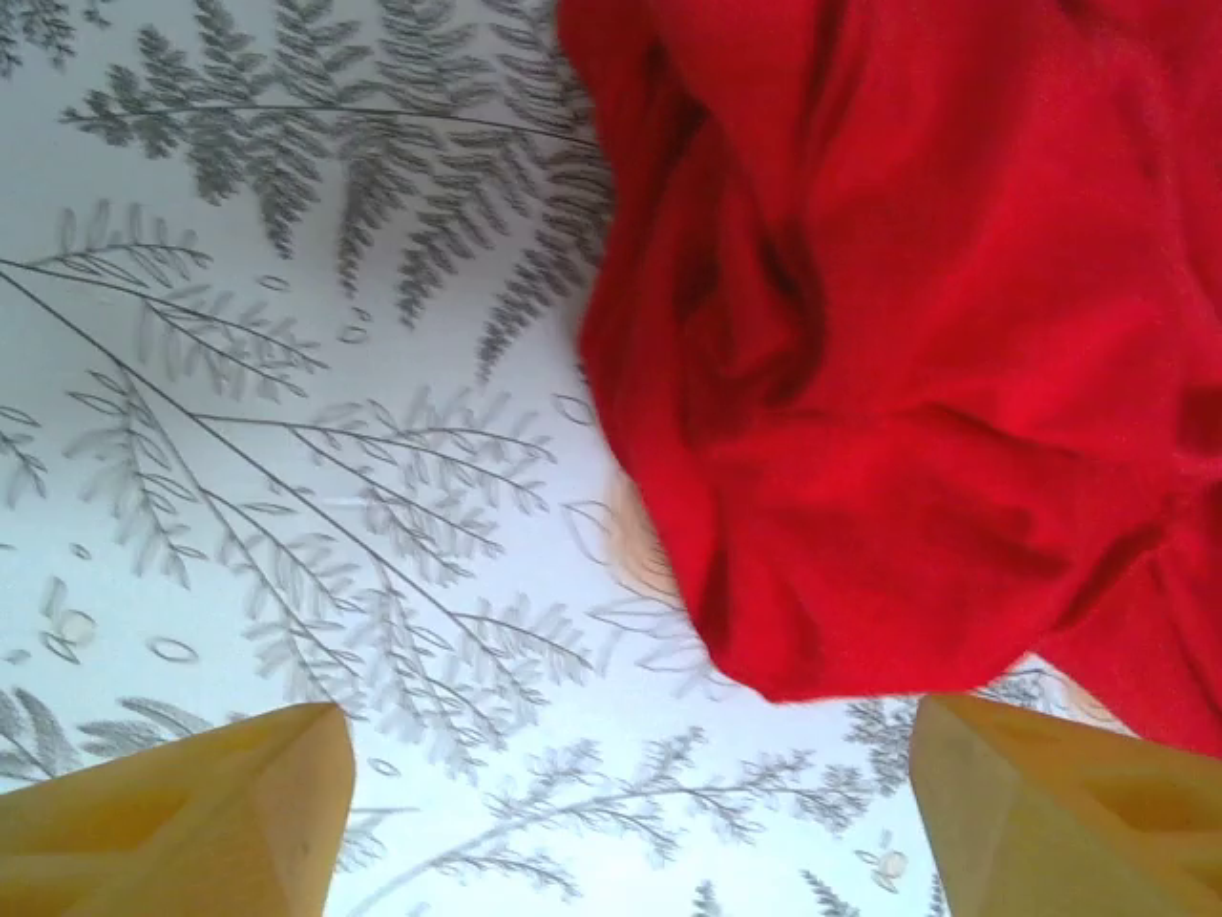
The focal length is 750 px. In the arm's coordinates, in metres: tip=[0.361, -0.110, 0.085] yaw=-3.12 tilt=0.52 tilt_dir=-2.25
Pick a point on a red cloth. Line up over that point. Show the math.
Red cloth: at (902, 339)
Spot straight below the gripper: (517, 602)
Offset right in the image ~ 0.066 m
Offset up in the image ~ 0.054 m
Image right, in the arm's axes = (cos(yaw), sin(yaw)) = (cos(-3.12), sin(-3.12)) = (-1.000, -0.022)
Image up, in the arm's axes = (-sin(yaw), cos(yaw)) = (0.022, -1.000)
Move = offset right * image right + offset up * image up = 0.066 * (-1.000, -0.022) + 0.054 * (0.022, -1.000) = (-0.065, -0.055) m
Target = tip + move = (0.361, -0.110) + (-0.065, -0.055) = (0.296, -0.165) m
Distance to move = sqrt((-0.065)**2 + (-0.055)**2) = 0.085 m
Lined up already (within 0.02 m)? 0.085 >= 0.02, so no
